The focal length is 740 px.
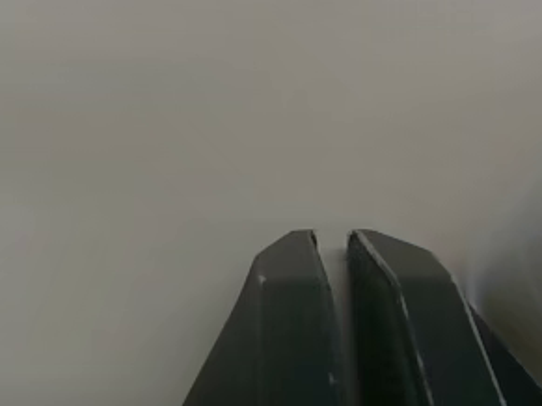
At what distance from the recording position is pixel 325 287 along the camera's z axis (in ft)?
0.244

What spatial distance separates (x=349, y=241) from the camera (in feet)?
0.306

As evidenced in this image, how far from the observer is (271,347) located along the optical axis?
0.216ft

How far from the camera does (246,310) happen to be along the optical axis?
2.85 inches

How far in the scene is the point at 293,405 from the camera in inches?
2.39

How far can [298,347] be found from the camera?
2.59 inches

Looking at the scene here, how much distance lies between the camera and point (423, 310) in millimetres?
70

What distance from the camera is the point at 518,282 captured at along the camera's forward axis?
0.078 metres

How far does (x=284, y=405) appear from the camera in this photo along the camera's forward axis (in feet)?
0.199
